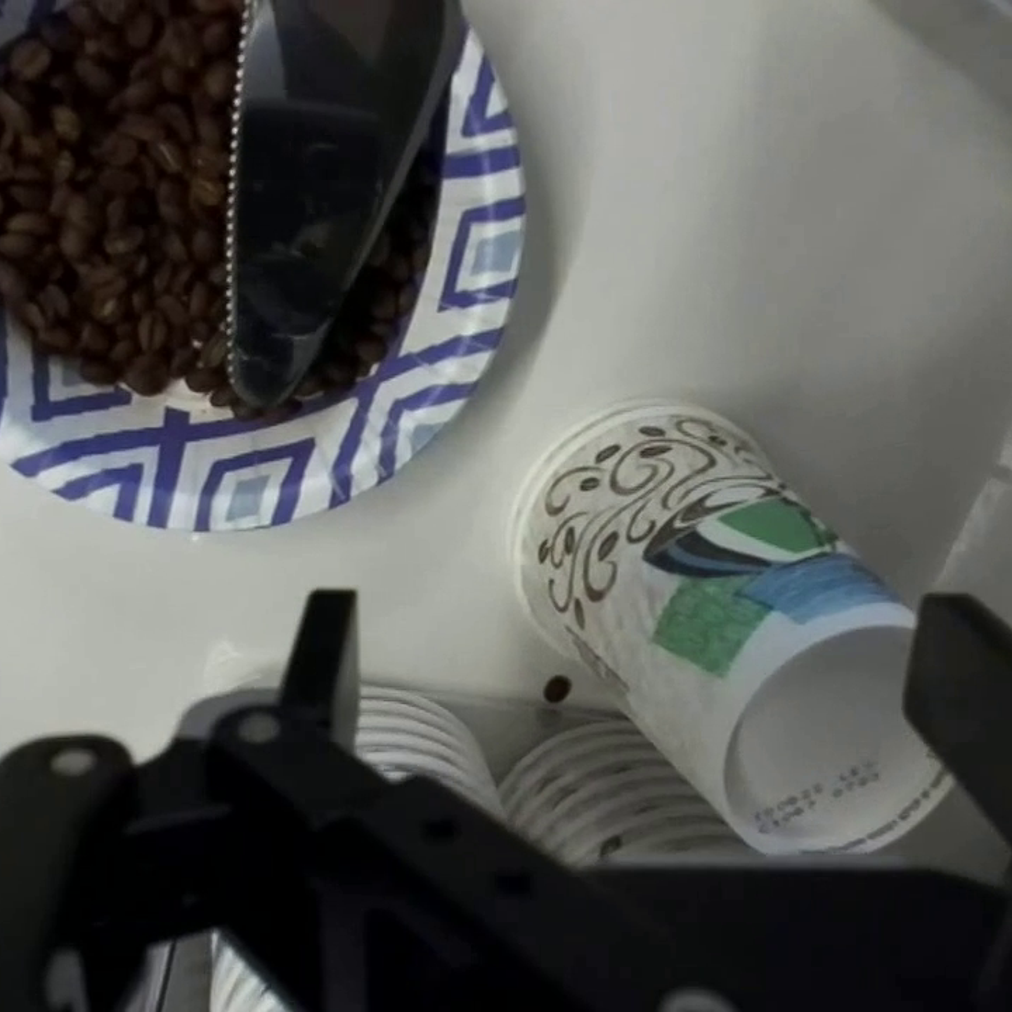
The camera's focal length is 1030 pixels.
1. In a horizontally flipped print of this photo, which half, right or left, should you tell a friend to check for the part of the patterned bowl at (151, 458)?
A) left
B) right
B
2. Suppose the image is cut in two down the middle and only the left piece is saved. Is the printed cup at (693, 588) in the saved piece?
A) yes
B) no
B
